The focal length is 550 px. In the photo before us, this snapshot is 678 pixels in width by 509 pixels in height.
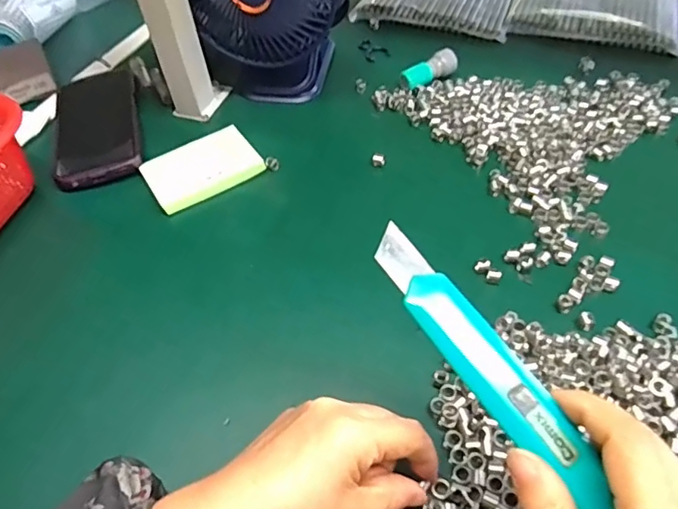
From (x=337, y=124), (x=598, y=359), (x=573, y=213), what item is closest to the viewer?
(x=598, y=359)

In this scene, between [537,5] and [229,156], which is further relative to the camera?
[537,5]

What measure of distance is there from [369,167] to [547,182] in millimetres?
154

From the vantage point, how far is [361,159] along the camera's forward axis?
1.652ft

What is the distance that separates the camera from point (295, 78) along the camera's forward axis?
1.851 ft

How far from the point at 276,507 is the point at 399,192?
0.299 metres

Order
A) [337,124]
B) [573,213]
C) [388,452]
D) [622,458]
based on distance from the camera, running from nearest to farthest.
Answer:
1. [622,458]
2. [388,452]
3. [573,213]
4. [337,124]

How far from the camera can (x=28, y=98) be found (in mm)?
589

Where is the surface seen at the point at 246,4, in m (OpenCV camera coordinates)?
(-0.079, -0.215, 0.473)

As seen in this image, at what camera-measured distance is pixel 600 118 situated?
0.512 m

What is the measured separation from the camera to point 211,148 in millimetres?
498

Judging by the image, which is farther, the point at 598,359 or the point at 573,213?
the point at 573,213

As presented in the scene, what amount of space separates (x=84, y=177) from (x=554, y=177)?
40.7 cm

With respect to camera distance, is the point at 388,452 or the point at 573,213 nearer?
the point at 388,452

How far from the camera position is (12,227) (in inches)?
18.49

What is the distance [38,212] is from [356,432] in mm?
375

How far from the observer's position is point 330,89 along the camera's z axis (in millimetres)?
582

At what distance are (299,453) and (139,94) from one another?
0.448 meters

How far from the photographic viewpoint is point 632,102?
20.65 inches

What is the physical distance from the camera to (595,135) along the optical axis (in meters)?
0.488

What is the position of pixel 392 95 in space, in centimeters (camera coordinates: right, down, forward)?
(5.4, -16.1, 55.3)

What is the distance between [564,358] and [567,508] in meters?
0.151

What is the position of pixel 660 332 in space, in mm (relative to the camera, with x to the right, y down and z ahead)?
(213, 52, 359)
